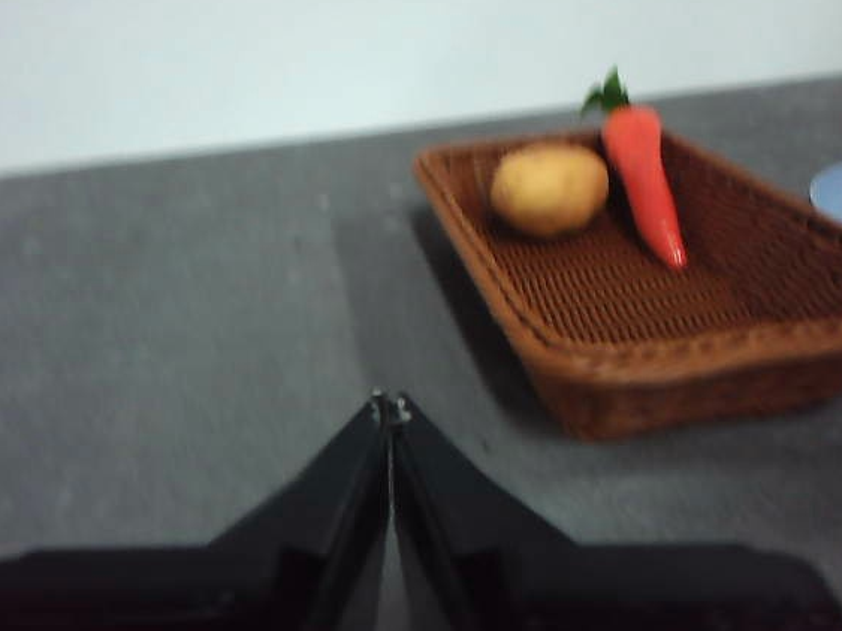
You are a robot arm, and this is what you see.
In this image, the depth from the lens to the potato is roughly 43 centimeters.
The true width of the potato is 8 centimeters.
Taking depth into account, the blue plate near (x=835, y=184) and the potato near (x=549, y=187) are 22 centimeters apart.
